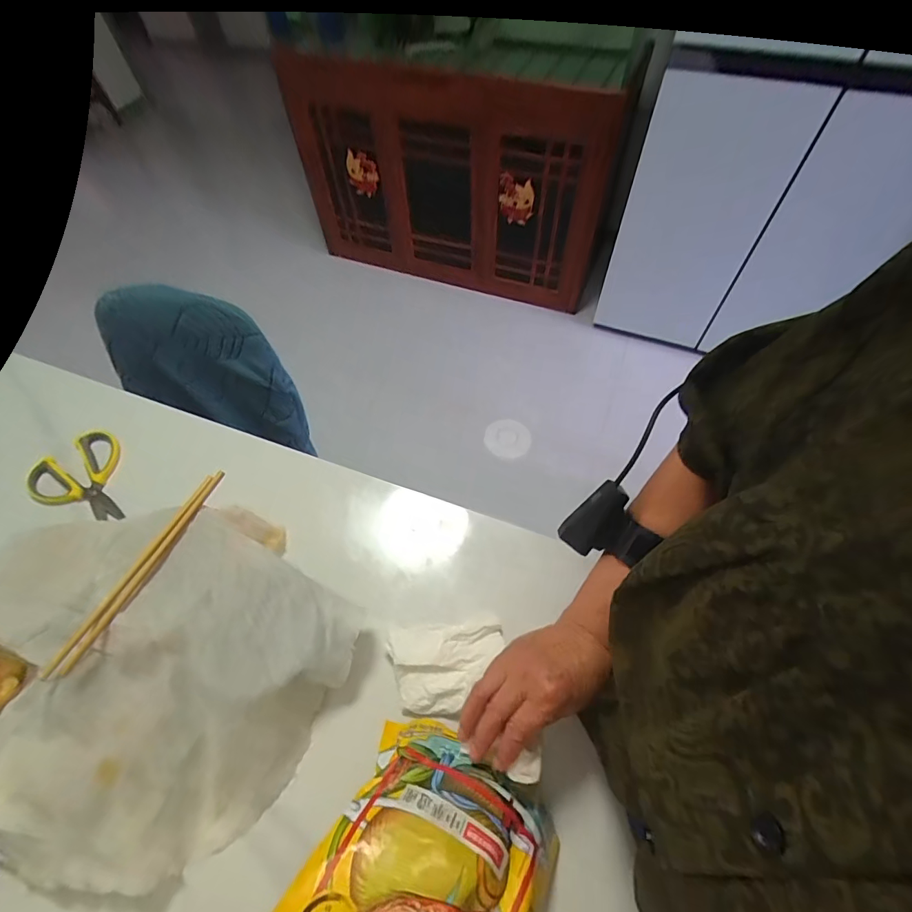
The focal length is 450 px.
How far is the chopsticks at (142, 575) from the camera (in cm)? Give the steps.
Edges: (223, 474), (49, 680)
True span ≈ 28.7 cm
Apparent span = sqrt((223 - 49)^2 + (680 - 474)^2) = 270 px
Depth = focal length * true span / apparent span = 450 * 28.7 / 270 = 47.8 cm
